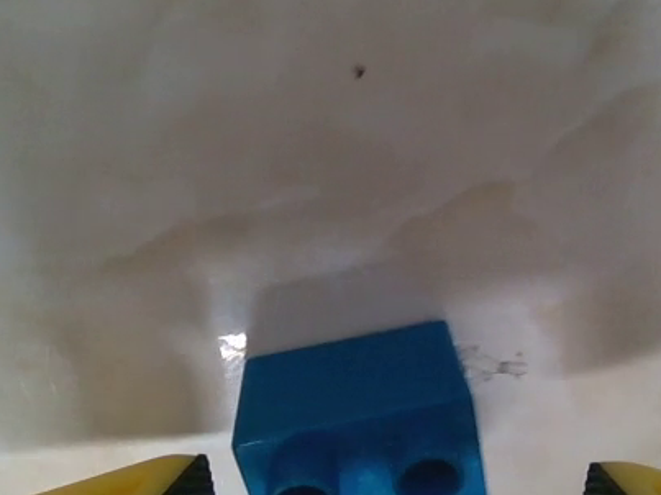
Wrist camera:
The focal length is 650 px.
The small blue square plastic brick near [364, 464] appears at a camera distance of 3 in.
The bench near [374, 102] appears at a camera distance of 3 in.
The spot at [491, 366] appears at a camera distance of 4 in.
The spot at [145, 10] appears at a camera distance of 3 in.
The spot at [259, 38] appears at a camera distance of 3 in.
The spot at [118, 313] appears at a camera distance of 4 in.
